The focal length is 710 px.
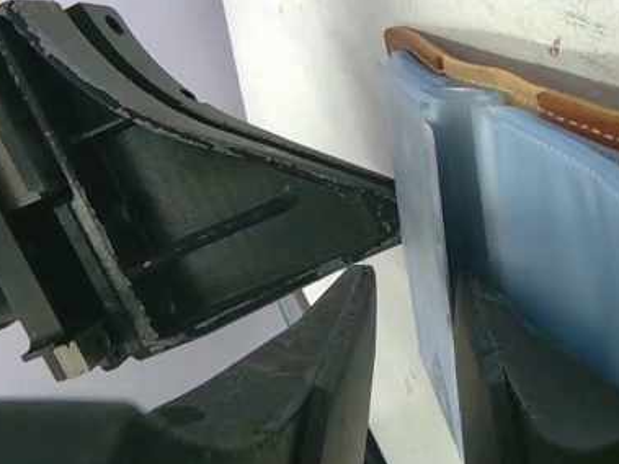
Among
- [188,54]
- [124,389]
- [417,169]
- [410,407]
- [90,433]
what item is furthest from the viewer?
[124,389]

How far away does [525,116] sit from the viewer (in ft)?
0.36

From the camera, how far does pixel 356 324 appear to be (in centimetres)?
11.3

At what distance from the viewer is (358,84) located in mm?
259

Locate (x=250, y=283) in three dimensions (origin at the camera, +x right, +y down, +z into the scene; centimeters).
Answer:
(-1.6, 1.5, 21.2)

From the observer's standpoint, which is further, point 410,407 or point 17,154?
point 410,407

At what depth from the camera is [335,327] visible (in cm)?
10.7

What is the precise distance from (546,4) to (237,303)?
0.405ft

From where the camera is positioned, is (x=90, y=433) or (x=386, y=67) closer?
(x=90, y=433)

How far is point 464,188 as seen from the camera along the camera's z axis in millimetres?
138

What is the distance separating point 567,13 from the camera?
4.61 inches

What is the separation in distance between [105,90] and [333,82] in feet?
0.39

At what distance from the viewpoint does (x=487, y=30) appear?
14.8 centimetres

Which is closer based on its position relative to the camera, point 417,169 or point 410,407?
point 417,169

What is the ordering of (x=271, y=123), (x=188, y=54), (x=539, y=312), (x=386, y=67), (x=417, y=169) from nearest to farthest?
1. (x=539, y=312)
2. (x=417, y=169)
3. (x=386, y=67)
4. (x=271, y=123)
5. (x=188, y=54)

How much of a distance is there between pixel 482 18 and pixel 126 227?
0.11 meters

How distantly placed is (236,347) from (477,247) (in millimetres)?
675

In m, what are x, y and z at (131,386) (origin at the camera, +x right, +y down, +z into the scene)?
(-0.179, 0.159, 0.783)

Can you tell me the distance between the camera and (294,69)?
36.6 cm

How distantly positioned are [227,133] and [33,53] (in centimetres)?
5.3

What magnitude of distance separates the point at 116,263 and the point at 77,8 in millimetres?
79

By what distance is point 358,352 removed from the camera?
0.363ft

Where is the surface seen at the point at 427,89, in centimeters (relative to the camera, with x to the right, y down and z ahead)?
(2.5, -3.0, 14.4)
